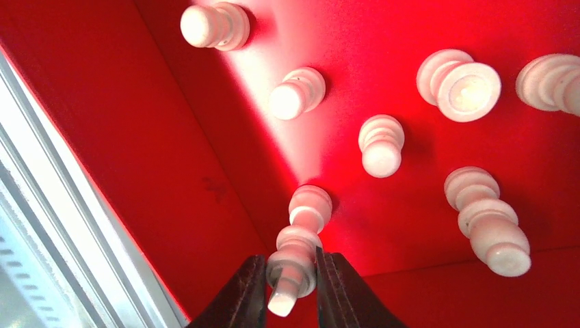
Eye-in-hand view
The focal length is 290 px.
From the viewpoint of this photo, the red tray seen at (x=171, y=137) is 11 centimetres away.
A string stretched from the spot at pixel (x=469, y=167) to the red tray seen at (x=171, y=137) would measure 11 centimetres.
Between the spot at pixel (x=163, y=59) and the spot at pixel (x=488, y=182), the distance is 13 centimetres.
The camera is separated from the spot at pixel (x=488, y=182) by 10 centimetres.
